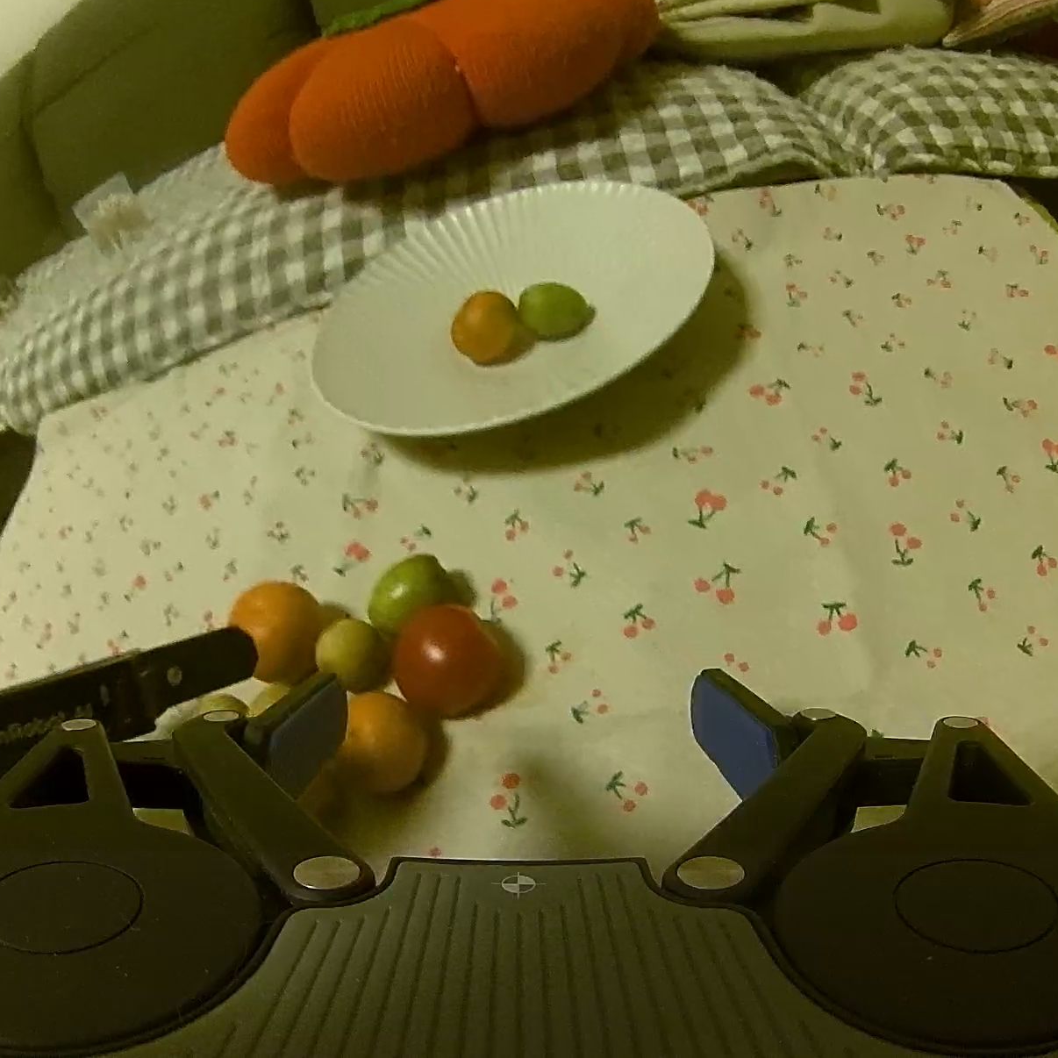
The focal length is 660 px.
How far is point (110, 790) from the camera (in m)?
0.06
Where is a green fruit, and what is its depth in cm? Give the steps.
Pixel: (412, 590)
Edges: (367, 614), (448, 573)
Span in pixels = √((448 − 367)² + (614 − 573)²) = 91 px
Physical span ≈ 3.6 cm
Distance = focal length × physical span / span in pixels = 660 × 3.6 / 91 = 26.1 cm
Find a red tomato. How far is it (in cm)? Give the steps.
Pixel: (446, 660)
Edges: (426, 606), (473, 713)
Span in pixels = √((473 − 426)² + (713 − 606)²) = 117 px
Physical span ≈ 4.0 cm
Distance = focal length × physical span / span in pixels = 660 × 4.0 / 117 = 22.6 cm
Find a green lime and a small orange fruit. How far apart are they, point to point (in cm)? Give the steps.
Green lime: pixel (554, 308), depth ≈ 31.5 cm
Small orange fruit: pixel (486, 325), depth ≈ 31.7 cm
Offset across the image ≈ 3.5 cm
Depth offset = 31.7 − 31.5 = 0.2 cm
Straight-line distance = √(offset across the image² + depth offset²) = √(3.5² + 0.2²) = 3.5 cm
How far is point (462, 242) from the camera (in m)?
0.38
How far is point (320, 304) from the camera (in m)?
0.43
